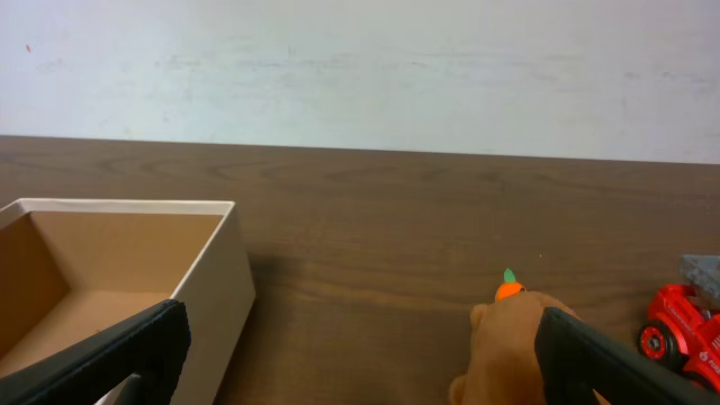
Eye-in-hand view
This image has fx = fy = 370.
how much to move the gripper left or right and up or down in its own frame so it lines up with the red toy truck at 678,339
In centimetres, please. right 21.7 centimetres / down 11.5 centimetres
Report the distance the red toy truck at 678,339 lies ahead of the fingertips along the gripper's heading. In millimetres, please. 113 millimetres
